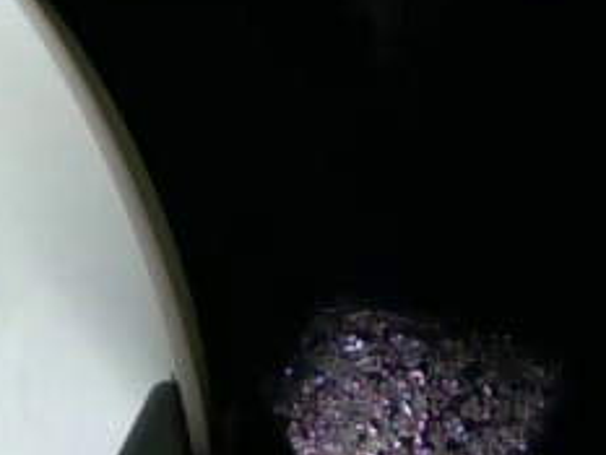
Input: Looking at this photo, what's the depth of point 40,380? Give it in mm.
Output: roughly 117 millimetres
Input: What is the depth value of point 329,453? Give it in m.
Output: roughly 0.124 metres
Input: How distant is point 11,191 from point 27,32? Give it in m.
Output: roughly 0.022 metres
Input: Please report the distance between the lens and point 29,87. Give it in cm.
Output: roughly 10.9 centimetres
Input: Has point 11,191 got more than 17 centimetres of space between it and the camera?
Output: no
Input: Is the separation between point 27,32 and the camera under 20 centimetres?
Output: yes
